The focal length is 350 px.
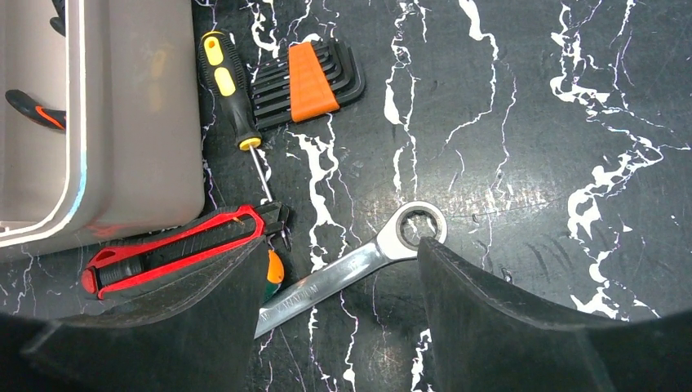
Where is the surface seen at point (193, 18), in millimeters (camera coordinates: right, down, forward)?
(-118, -140, 272)

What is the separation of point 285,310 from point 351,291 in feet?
0.139

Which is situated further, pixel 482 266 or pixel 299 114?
pixel 299 114

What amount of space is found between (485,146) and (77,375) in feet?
0.686

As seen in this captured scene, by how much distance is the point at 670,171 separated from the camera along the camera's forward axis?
7.34 inches

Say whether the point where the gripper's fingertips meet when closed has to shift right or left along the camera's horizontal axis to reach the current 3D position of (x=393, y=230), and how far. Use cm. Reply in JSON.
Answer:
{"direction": "right", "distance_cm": 2.9}

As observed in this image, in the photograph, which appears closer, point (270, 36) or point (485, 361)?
point (485, 361)

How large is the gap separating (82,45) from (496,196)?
21.6cm

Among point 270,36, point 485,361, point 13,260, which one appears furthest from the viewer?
point 13,260

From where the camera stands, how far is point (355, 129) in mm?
230

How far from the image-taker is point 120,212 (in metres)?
0.166

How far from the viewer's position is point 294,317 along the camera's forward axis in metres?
0.223

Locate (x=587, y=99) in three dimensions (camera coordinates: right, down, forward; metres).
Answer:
(0.138, -0.057, 0.201)

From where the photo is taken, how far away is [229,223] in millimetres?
224

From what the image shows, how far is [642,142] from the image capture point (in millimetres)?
191

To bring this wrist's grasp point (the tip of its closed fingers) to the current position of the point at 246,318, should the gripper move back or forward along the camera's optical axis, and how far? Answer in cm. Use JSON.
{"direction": "back", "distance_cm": 3.5}

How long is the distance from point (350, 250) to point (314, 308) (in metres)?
0.043

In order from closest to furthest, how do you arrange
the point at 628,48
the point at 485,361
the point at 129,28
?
the point at 485,361
the point at 129,28
the point at 628,48

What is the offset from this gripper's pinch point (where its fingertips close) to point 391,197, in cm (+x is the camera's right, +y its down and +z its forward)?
(2.9, -2.0, 7.0)

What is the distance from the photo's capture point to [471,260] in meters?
0.204

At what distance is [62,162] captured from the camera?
0.907 ft

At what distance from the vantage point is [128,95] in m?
0.167

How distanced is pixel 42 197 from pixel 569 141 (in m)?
0.376

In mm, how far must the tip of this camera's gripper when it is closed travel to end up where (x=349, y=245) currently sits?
72

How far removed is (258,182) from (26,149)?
213 mm

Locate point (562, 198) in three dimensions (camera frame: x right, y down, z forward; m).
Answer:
(0.121, -0.001, 0.197)
